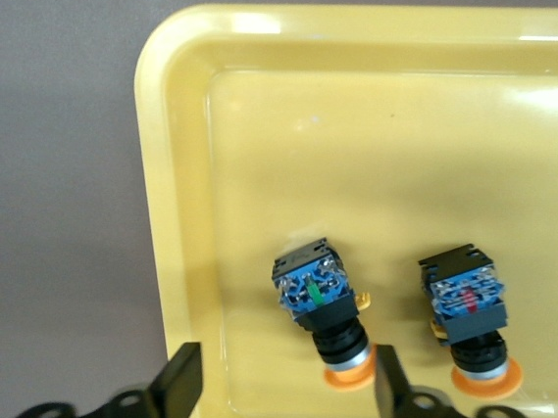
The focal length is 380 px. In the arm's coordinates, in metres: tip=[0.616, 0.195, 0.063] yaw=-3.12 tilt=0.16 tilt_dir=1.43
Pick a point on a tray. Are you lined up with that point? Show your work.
Tray: pixel (177, 181)
Going straight down, the gripper lands at: (296, 317)
Offset right in the image ≈ -0.056 m
Offset up in the image ≈ 0.071 m
Image right, in the arm's axes = (cos(yaw), sin(yaw)) = (cos(-3.12), sin(-3.12)) = (-1.000, -0.022)
Image up, in the arm's axes = (-sin(yaw), cos(yaw)) = (0.022, -1.000)
Move = offset right × image right + offset up × image up = -0.056 × (-1.000, -0.022) + 0.071 × (0.022, -1.000) = (0.058, -0.070) m
New position = tip + move = (0.616, 0.195) + (0.058, -0.070) = (0.674, 0.125) m
Length of the move = √(0.058² + (-0.070)²) = 0.091 m
Lined up (within 0.02 m)? 0.091 ≥ 0.02, so no
